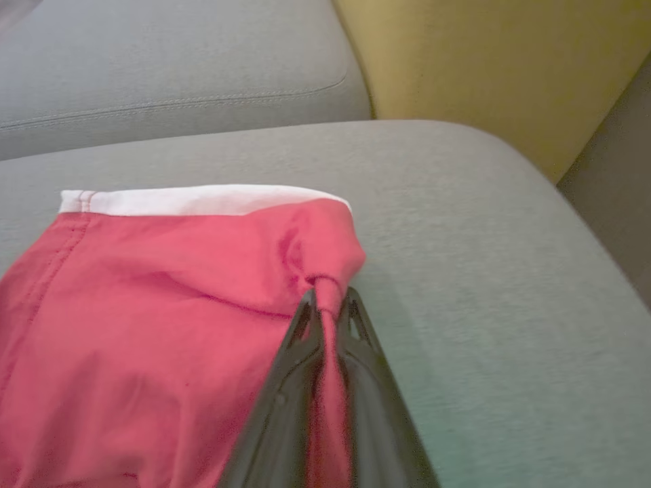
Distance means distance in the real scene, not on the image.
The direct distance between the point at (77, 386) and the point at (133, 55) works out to 45.1 cm.
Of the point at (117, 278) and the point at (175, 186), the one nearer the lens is the point at (117, 278).
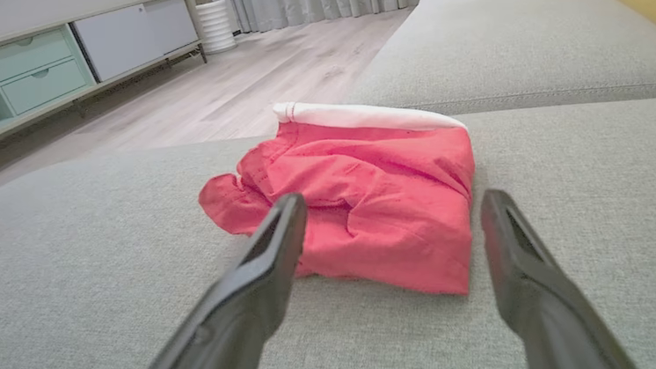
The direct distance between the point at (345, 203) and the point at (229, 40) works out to 347.9 cm.
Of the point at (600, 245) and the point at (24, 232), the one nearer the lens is the point at (600, 245).
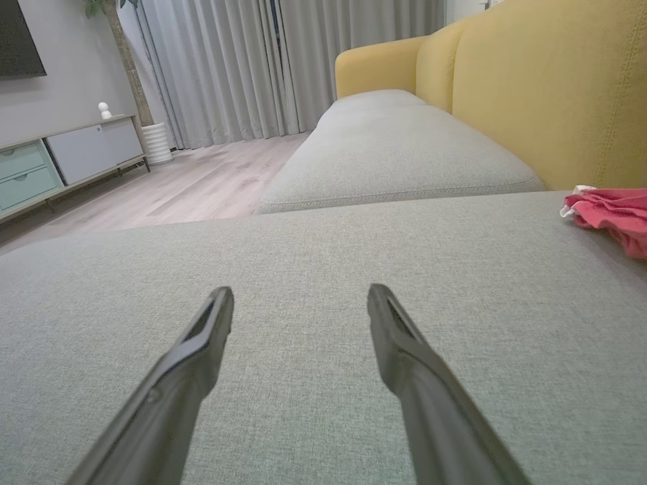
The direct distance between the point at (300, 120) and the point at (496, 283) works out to 370.3 cm.
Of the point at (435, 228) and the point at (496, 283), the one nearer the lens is the point at (496, 283).
